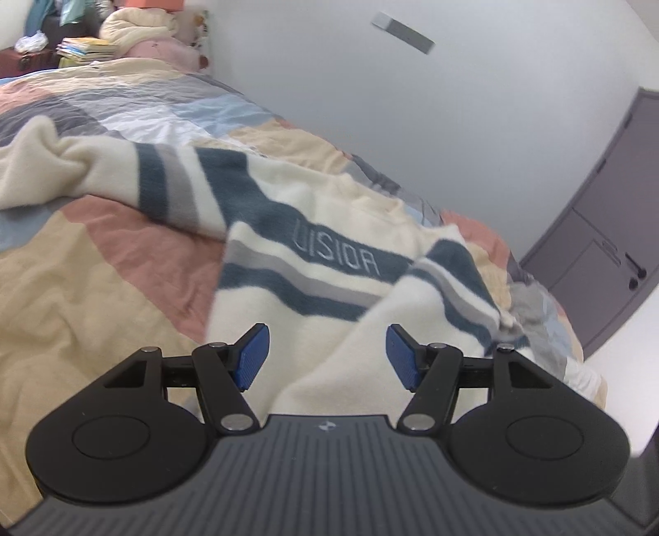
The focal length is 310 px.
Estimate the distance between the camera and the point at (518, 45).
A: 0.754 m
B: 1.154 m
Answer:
B: 1.154 m
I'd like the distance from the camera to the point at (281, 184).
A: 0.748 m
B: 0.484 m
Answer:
B: 0.484 m
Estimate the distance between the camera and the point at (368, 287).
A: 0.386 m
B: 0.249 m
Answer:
A: 0.386 m
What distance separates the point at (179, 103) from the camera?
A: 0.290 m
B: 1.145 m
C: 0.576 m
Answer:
C: 0.576 m
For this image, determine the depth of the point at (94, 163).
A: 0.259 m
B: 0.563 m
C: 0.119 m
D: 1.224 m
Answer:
A: 0.259 m
